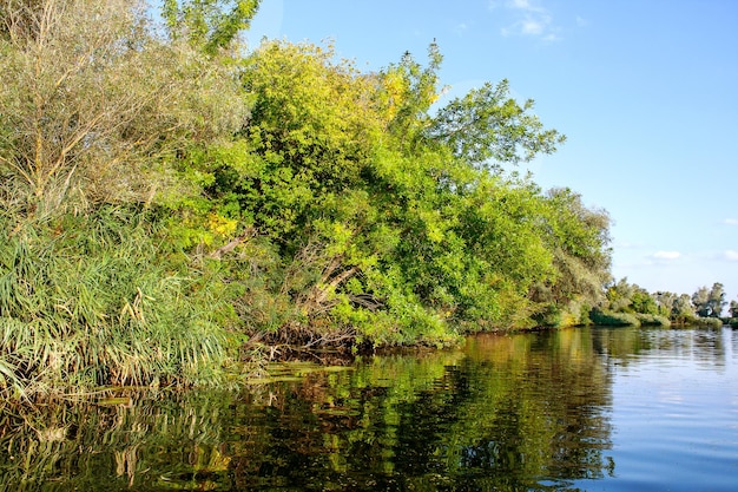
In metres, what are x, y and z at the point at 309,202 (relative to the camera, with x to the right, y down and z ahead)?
(-2.45, -1.79, 25.78)

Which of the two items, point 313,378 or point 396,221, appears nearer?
point 313,378

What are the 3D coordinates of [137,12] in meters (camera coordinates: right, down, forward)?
(-7.67, -7.73, 20.78)

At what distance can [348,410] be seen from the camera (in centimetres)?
1402

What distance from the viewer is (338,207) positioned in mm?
25547

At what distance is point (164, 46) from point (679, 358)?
26385 millimetres

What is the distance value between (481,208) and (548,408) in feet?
46.0

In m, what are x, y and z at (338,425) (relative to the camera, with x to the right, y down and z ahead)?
(-0.59, 3.52, 12.34)

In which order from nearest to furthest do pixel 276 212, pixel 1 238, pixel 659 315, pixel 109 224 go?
pixel 1 238 < pixel 109 224 < pixel 276 212 < pixel 659 315

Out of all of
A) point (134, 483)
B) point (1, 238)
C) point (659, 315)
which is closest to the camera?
point (134, 483)

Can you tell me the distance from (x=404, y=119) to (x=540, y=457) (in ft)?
76.4

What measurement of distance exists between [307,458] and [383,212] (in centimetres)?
1888

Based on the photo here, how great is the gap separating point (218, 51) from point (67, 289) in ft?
56.6

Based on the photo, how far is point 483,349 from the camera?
34.0 meters

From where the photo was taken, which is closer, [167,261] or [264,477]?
[264,477]

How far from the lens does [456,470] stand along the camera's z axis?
9.35 m

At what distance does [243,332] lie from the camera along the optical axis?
22.5 m

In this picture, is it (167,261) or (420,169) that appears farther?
(420,169)

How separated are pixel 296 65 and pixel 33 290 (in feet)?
48.7

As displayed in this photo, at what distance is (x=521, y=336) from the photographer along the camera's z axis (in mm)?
49188

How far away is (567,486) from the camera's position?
8648 millimetres

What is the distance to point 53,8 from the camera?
1741cm

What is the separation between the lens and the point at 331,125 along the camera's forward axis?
2514 centimetres
